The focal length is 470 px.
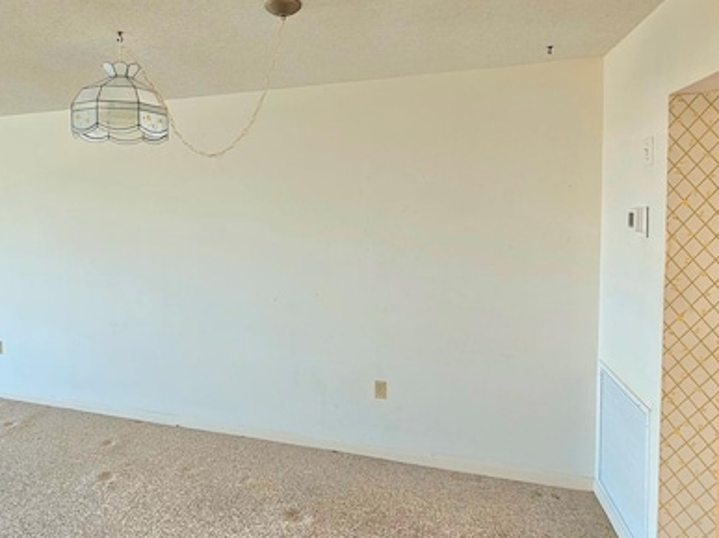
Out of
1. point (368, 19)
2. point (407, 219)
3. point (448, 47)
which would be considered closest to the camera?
point (368, 19)

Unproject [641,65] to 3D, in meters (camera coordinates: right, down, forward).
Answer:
(1.22, -0.93, 2.32)

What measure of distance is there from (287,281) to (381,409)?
1037 millimetres

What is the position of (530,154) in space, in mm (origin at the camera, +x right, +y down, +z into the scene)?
(938, -681, 2916)

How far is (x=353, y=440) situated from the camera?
3.28 m

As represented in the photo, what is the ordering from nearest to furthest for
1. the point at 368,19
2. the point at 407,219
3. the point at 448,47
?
the point at 368,19, the point at 448,47, the point at 407,219

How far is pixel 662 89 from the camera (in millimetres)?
2153

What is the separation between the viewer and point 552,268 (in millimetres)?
2990

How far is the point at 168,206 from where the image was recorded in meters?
3.31

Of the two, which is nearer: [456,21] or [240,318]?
[456,21]

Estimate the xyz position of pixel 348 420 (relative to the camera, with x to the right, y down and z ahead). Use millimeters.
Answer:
(-124, 993, 3278)

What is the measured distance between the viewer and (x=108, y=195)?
337cm

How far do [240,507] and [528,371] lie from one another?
183 cm

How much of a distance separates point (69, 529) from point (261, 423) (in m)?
1.37

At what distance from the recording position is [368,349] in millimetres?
3201

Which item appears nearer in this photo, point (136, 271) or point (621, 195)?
point (621, 195)

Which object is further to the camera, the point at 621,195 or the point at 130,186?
the point at 130,186

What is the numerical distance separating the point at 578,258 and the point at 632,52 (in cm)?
110

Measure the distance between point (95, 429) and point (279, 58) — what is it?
2.95 metres

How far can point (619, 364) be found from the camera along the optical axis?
2.68 meters

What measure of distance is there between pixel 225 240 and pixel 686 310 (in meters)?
2.52

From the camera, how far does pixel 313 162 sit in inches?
122

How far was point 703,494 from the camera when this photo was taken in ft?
7.29
